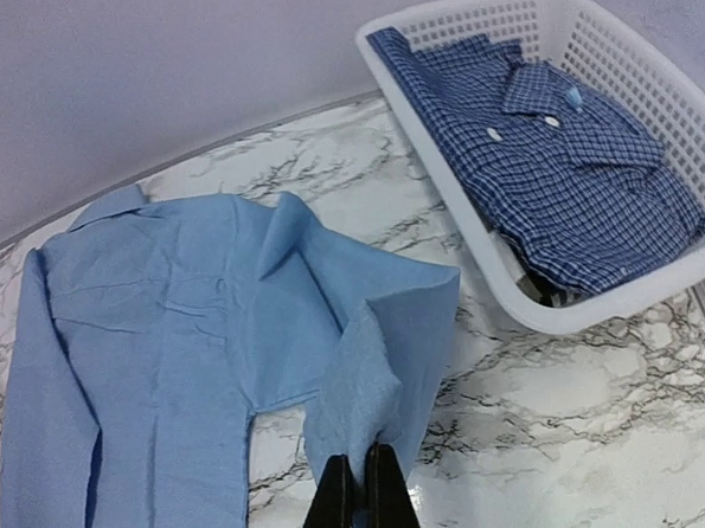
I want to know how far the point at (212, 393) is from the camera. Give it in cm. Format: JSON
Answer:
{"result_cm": 32.3}
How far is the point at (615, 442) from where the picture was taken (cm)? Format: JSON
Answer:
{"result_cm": 23.5}
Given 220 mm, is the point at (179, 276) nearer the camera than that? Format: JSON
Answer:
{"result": false}
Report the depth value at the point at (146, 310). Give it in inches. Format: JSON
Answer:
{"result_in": 14.9}
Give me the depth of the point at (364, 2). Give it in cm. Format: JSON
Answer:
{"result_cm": 37.9}
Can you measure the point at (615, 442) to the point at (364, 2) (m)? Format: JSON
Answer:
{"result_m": 0.470}
